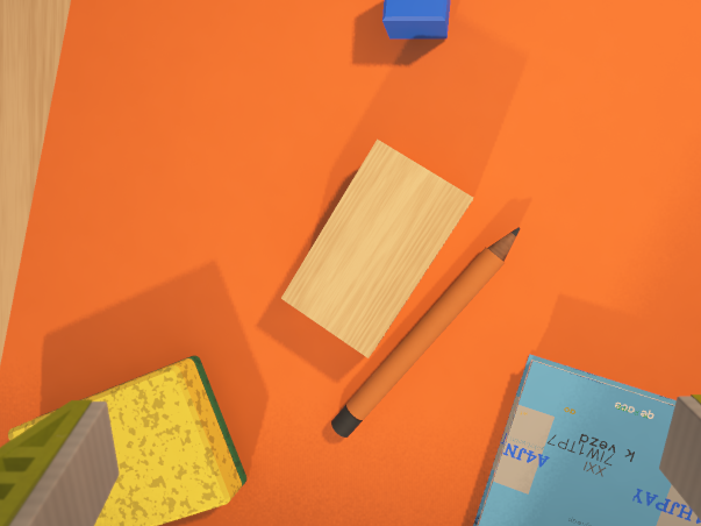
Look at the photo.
Query: Can you tell if the sponge at pixel (x=164, y=450) is more than 200 millimeters away from the camera?
Result: yep
Query: Report the depth value at the block at pixel (x=417, y=4). Answer in mm.
Result: Looks like 230 millimeters.
Query: How much further from the camera does point (x=122, y=0) appear to be than point (x=426, y=236) (mm)?
Result: 50 millimeters more distance.
Query: Range to the marker at pixel (x=423, y=334) (mm)?
Result: Roughly 254 millimeters from the viewpoint.
Query: Identify the one closer to the camera: point (x=111, y=324) or point (x=505, y=383).
Result: That would be point (x=505, y=383).
Query: distance camera point (x=65, y=20)
Answer in mm.
Result: Roughly 294 millimeters from the viewpoint.
Query: Not the pixel distance, the real one: how far is the sponge at pixel (x=164, y=450) from the block at pixel (x=417, y=4) (mm)?
Result: My estimate is 239 millimeters.
Query: Looking at this photo, what's the depth of point (x=407, y=96) (mm)?
Result: I'd estimate 259 millimeters.
